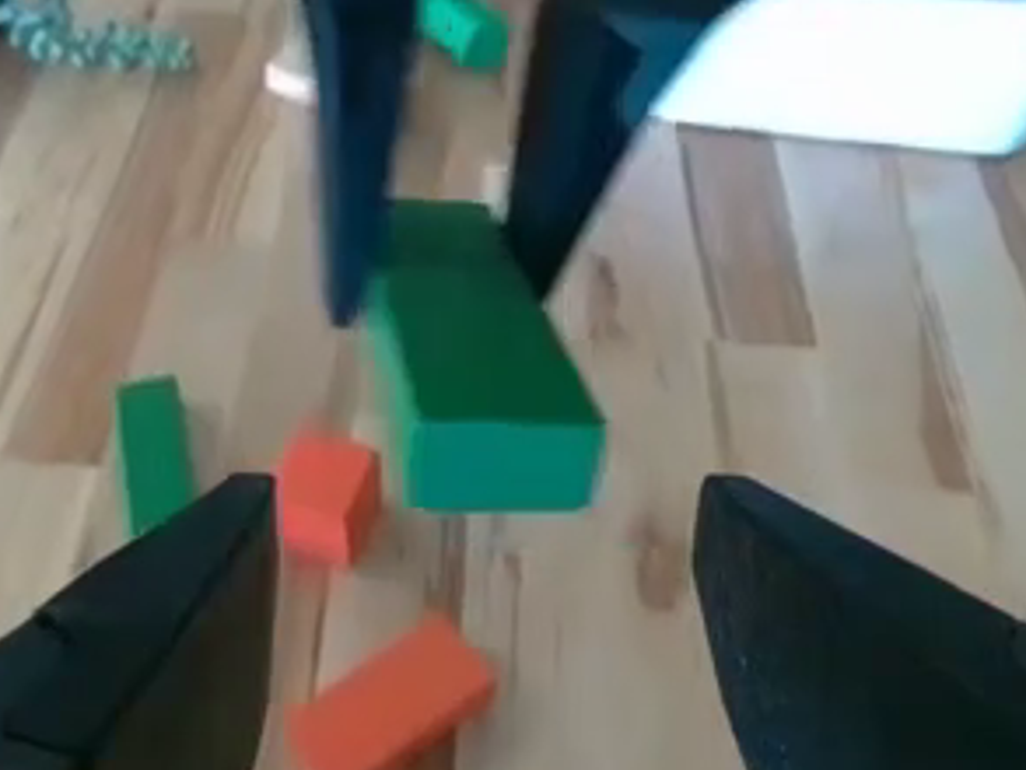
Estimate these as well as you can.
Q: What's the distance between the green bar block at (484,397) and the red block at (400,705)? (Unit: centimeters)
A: 21.7 cm.
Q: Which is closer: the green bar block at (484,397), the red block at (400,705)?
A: The green bar block.
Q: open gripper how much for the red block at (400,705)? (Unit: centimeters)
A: 2.9 cm.
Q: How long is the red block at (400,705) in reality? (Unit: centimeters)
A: 6.1 cm.
